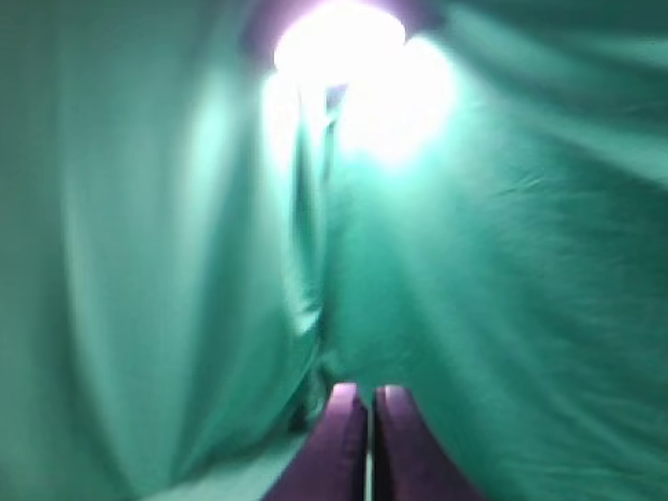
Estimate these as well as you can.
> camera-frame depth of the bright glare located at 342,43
I'd estimate 91.4 cm.
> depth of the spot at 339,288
I'd estimate 106.7 cm.
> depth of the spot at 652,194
I'd estimate 69.5 cm.
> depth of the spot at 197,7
I'd estimate 87.9 cm.
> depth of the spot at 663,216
I'd estimate 69.1 cm.
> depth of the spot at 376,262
I'd estimate 101.6 cm.
